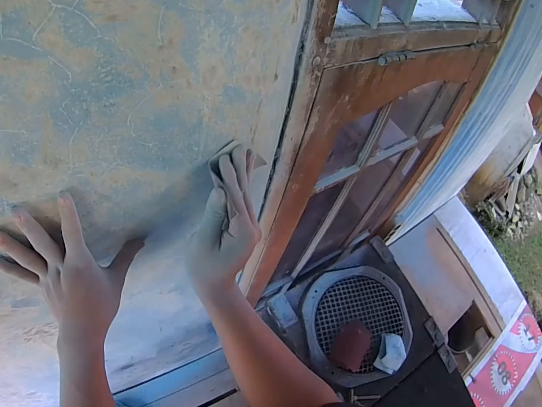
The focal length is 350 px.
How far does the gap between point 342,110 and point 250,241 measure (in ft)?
0.700

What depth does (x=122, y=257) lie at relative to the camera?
1.230ft

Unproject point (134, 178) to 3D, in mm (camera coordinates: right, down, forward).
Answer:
(-126, -24, 304)

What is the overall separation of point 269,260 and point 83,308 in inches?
18.92

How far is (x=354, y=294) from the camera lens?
3.076ft

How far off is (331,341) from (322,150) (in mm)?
570

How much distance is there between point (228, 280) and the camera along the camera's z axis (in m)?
0.372

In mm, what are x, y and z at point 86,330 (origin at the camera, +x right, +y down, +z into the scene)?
(-186, 135, 304)

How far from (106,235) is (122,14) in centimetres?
24.7

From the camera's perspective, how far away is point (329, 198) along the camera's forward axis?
68.5 cm

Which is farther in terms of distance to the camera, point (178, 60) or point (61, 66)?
point (178, 60)

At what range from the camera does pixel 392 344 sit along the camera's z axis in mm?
841

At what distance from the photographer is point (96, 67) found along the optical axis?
195mm

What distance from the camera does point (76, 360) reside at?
296mm

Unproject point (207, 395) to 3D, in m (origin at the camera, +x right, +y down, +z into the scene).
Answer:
(-0.233, 0.832, 1.321)

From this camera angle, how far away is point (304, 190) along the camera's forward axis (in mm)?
563

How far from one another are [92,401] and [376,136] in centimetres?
56.2

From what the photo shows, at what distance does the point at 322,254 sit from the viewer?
147.1cm

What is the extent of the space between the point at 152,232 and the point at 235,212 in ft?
0.384
